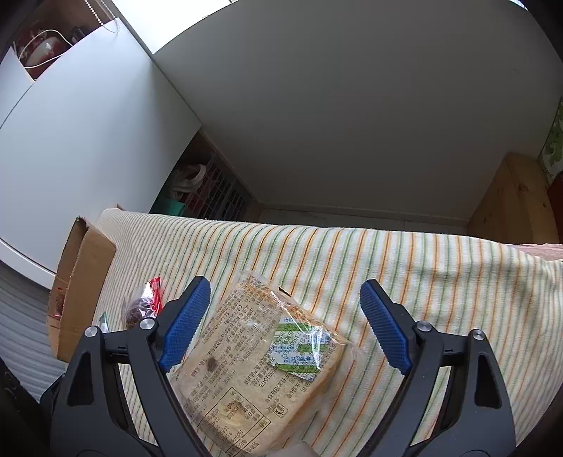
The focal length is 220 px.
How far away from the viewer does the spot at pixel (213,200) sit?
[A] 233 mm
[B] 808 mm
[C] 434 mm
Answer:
[B] 808 mm
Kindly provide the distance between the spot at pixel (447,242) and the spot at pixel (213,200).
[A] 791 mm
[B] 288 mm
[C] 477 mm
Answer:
[A] 791 mm
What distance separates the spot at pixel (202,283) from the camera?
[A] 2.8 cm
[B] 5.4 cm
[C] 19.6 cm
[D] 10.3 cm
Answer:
[D] 10.3 cm
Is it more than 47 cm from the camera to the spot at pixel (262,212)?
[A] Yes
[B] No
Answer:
[A] Yes
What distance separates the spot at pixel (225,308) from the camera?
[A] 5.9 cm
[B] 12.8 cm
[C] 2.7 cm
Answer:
[B] 12.8 cm
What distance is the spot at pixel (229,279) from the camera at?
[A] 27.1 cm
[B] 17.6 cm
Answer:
[B] 17.6 cm
